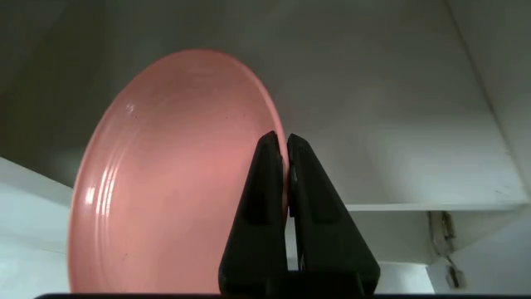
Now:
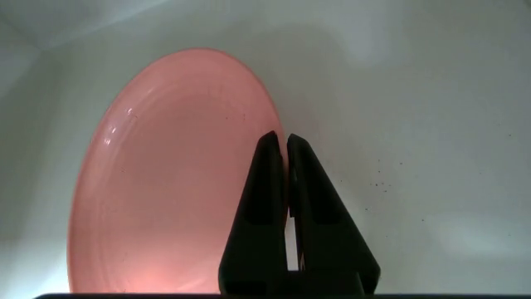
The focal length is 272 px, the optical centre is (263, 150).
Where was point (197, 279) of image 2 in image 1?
hidden
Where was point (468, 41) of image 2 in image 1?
[409, 35]
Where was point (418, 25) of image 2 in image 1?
[386, 23]
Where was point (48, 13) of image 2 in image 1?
out of view
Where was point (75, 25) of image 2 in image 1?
out of view
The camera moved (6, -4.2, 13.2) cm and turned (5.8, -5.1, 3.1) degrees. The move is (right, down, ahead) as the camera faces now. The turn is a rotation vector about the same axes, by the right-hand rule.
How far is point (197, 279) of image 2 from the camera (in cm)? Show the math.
In image 1: hidden, so can't triangulate
Depth by eye ≈ 13.9 cm
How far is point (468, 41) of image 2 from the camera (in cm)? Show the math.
In image 1: (409, 35)
Lens distortion: small
Corrected for the turn = (409, 35) rotated by (-5.8, 5.1, -3.1) degrees = (429, 53)
Shift in x = 429 - 468 = -39 px
Pixels from centre = 429 - 263 = 166 px
Depth = (focal length × move right - pixels from centre × move ahead) / shift = (272 × 6 - 166 × 13.2) / (-39) = (1632 - 2191.2) / (-39) = -559.2 / (-39) = 14.3 cm
